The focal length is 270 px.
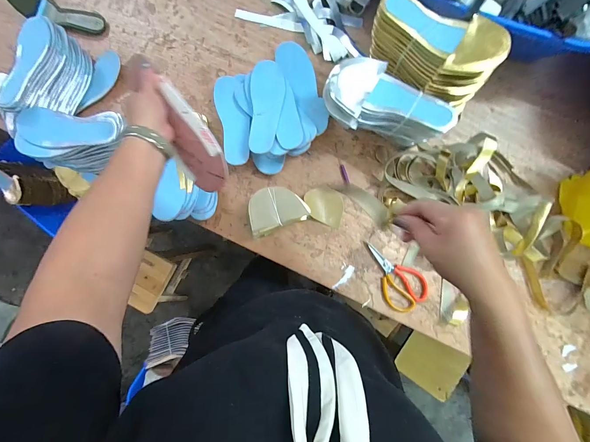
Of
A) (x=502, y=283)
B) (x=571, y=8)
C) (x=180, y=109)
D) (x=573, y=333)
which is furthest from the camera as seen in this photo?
(x=573, y=333)

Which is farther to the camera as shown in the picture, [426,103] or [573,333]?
[573,333]

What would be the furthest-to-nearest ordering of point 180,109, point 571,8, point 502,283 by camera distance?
1. point 571,8
2. point 180,109
3. point 502,283

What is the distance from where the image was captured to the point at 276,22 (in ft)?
2.451

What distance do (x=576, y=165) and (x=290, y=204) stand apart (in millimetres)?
758

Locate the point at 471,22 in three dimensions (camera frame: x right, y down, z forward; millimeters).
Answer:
(358, -405, 546)

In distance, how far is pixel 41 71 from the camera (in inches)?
24.72

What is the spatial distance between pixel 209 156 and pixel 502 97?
2.579 feet

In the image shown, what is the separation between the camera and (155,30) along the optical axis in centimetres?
76.1

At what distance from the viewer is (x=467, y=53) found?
0.534 metres

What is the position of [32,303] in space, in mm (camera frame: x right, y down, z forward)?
(-246, 77, 252)

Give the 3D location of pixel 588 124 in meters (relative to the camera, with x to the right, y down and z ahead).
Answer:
(0.744, -0.245, 0.683)

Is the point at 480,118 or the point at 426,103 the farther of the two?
the point at 480,118

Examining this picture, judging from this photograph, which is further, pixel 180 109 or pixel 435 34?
pixel 435 34

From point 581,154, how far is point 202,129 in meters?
0.923

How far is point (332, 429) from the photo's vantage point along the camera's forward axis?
0.574 feet

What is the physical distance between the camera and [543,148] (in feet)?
2.374

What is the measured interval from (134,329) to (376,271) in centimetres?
116.8

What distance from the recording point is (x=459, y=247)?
0.266m

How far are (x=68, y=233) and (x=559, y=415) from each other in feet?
1.797

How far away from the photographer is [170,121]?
419 mm

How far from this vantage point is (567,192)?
2.169 ft

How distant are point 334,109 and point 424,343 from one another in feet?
3.054
